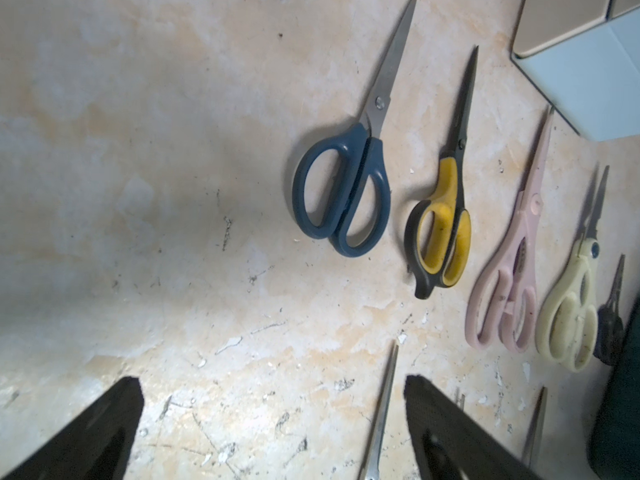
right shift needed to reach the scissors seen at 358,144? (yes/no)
Yes.

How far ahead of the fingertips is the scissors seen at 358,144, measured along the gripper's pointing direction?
103 mm.

